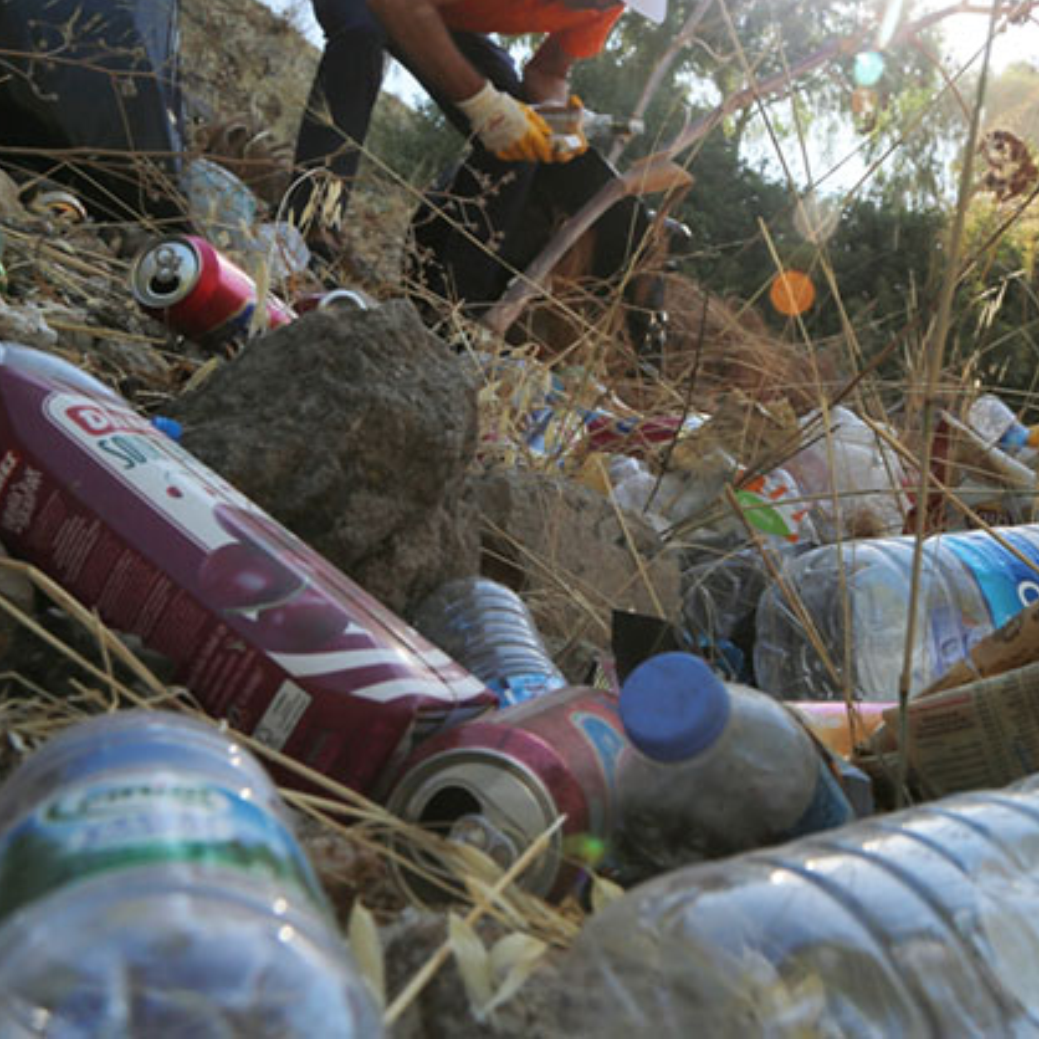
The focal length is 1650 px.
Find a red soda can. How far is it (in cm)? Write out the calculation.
Pixel: (525, 784)
Edges: (386, 801), (617, 774)
Size in the image = √((617 - 386)² + (801 - 774)²) = 233 px
Physical size ≈ 7.4 cm
Depth = focal length × physical size / size in the image = 1650 × 7.4 / 233 = 52.4 cm
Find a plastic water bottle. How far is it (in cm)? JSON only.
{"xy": [990, 910], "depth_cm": 46.6}
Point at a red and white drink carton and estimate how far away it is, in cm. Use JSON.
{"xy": [200, 577], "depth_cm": 56.4}
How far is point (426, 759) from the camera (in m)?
0.528
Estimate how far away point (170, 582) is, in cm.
56.3
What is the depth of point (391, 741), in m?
0.538
